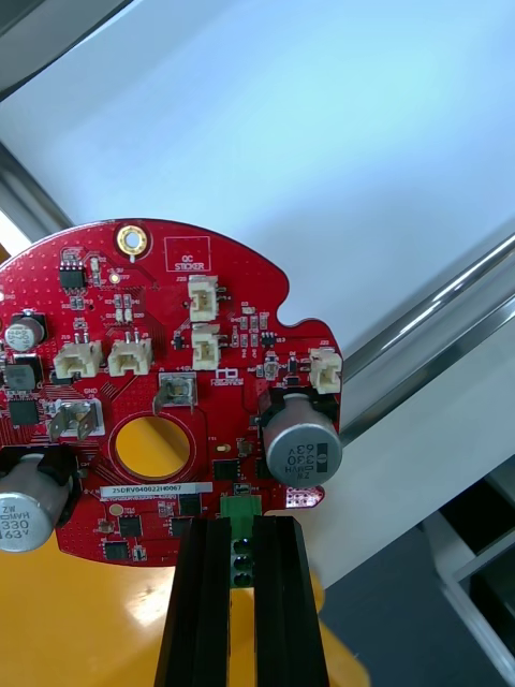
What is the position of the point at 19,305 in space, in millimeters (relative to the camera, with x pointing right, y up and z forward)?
(-50, 6, 93)

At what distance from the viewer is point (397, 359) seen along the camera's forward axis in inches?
9.37

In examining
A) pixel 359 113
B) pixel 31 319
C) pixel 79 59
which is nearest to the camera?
pixel 31 319

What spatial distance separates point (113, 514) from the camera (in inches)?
4.40

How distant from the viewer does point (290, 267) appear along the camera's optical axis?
23.3cm

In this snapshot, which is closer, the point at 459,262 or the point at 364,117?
the point at 364,117

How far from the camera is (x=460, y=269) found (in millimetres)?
248

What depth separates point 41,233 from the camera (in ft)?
0.646

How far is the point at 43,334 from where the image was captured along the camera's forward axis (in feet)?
0.307

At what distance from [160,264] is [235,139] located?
0.148m

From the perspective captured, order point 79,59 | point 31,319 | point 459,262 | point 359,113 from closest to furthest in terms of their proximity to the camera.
point 31,319, point 79,59, point 359,113, point 459,262

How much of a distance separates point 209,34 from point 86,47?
5.8 cm

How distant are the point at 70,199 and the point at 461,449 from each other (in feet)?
0.931

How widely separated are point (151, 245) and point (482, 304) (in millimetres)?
206

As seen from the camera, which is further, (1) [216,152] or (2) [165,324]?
(1) [216,152]

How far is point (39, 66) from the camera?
0.628 feet

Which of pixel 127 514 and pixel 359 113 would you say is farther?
pixel 359 113

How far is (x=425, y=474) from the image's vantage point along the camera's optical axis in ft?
0.926

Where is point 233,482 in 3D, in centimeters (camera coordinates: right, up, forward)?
(-0.4, -4.0, 11.2)

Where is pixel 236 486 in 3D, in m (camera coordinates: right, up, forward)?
(-0.003, -0.041, 0.113)

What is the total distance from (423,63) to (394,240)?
0.091 meters

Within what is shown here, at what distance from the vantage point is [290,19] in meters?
0.204

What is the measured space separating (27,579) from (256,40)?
33.0 centimetres
